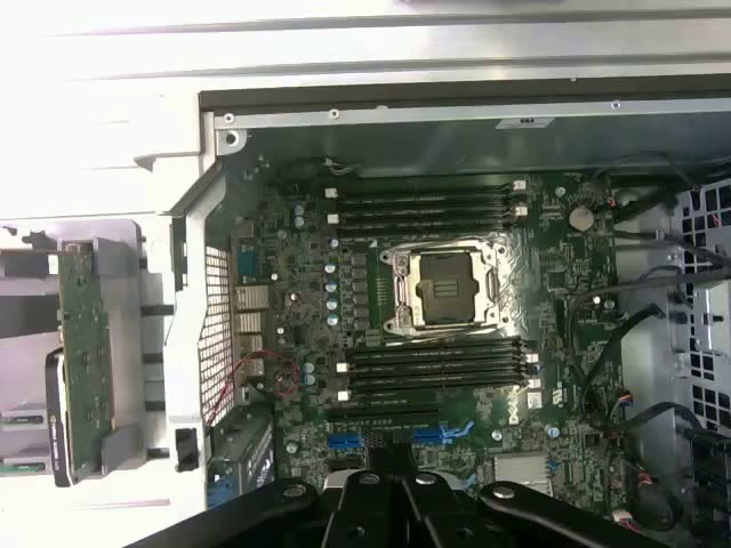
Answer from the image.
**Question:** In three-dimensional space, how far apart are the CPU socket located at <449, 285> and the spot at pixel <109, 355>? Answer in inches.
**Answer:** Roughly 10.8 inches.

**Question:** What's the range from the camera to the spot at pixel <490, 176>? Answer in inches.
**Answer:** Roughly 14.2 inches.

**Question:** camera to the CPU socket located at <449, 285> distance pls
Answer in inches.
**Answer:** Roughly 14.1 inches.

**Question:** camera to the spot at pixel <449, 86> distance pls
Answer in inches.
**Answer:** Roughly 8.4 inches.

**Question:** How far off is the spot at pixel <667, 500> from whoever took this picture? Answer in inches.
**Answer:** Roughly 14.1 inches.

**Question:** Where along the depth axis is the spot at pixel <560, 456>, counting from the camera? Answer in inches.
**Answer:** Roughly 14.3 inches.

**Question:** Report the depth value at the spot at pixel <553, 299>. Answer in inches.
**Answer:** Roughly 14.3 inches.

